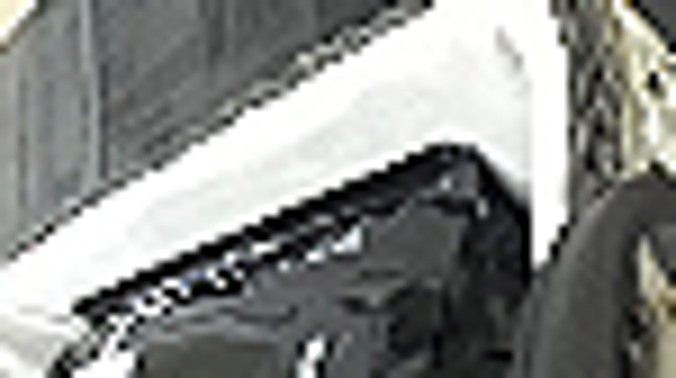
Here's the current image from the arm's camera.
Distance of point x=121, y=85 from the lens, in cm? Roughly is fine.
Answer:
193 cm.
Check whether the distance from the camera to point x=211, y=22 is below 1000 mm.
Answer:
No.
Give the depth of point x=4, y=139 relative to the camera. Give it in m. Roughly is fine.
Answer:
2.47 m.
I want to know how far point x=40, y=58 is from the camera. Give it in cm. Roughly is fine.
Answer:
233 cm.
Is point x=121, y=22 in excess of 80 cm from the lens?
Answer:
Yes.
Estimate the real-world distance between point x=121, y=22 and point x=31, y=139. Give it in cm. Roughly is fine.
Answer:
55 cm.
